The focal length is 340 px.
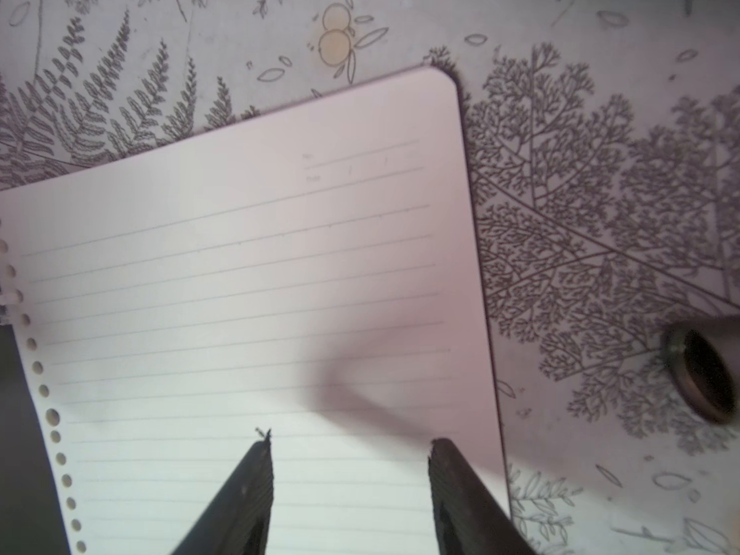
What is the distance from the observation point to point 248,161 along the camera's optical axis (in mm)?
104

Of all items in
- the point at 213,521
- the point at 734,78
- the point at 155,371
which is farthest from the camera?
the point at 155,371

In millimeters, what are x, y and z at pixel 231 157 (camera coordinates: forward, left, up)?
(104, 44, 36)

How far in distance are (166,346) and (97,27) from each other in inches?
4.03

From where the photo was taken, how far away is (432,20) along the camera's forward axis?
0.093m

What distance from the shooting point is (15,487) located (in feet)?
0.448

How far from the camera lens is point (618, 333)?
100 mm

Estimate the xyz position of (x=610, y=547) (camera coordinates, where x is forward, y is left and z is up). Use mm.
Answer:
(109, -74, -78)

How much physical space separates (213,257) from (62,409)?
0.091 m

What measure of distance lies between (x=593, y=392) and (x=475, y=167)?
71mm

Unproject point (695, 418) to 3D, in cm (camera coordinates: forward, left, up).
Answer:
(10.0, -9.2, -3.7)

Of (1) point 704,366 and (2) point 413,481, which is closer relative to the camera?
(1) point 704,366

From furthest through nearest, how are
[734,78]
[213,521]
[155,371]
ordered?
[155,371] → [734,78] → [213,521]

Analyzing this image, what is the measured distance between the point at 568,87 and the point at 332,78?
0.065 meters

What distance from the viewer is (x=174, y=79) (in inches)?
4.10

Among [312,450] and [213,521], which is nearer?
[213,521]

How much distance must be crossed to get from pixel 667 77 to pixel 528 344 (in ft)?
0.240

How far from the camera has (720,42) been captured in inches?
3.41

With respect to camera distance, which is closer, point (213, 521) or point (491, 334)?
point (213, 521)

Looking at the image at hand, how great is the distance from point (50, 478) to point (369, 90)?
0.189 meters

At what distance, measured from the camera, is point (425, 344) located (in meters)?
0.107

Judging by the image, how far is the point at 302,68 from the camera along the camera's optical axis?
0.099m

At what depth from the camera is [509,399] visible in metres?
0.106
